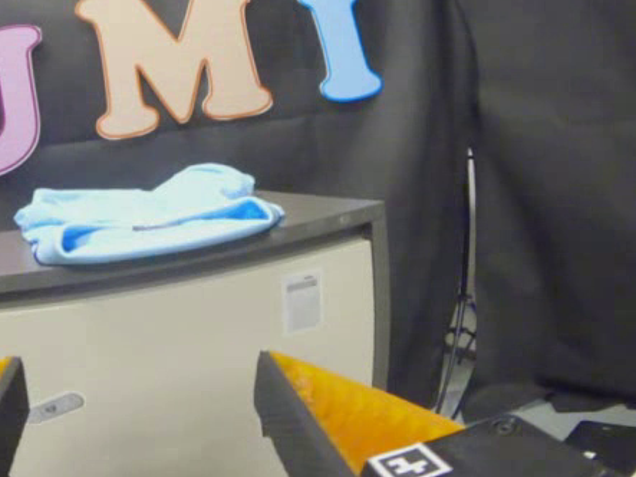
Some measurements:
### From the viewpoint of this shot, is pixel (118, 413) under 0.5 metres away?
yes

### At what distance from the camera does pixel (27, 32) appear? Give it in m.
0.599

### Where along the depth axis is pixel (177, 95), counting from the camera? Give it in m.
0.743

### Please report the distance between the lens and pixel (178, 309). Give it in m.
0.331

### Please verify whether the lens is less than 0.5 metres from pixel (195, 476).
yes

